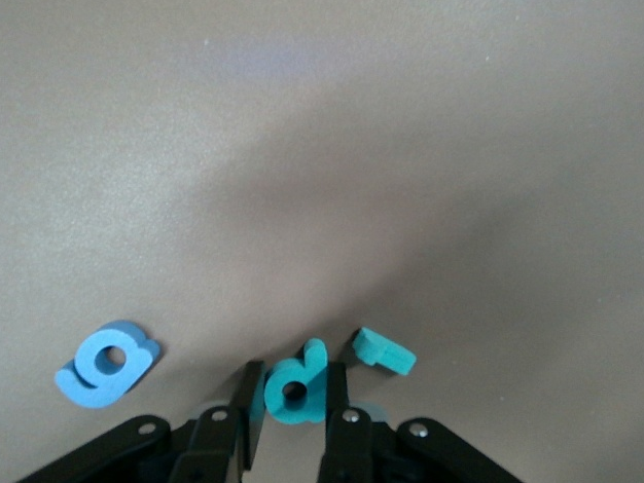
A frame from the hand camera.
Give me the depth of pixel (534, 288).
Approximately 6.5 in.
Say the depth of pixel (74, 67).
Approximately 5.5 in.
For this photo, is pixel (202, 22) or pixel (503, 373) closer to the camera?
Pixel (202, 22).
Tell me the distance from the camera to pixel (236, 239).
Approximately 6.0 in.
From the camera's point of view, is pixel (528, 93) more than 3 in away? Yes or no?
Yes.
What's the distance to pixel (191, 353) from the camera position?
Approximately 6.2 in.
Next, the distance between pixel (528, 93) and pixel (534, 288).
Approximately 3.1 in.
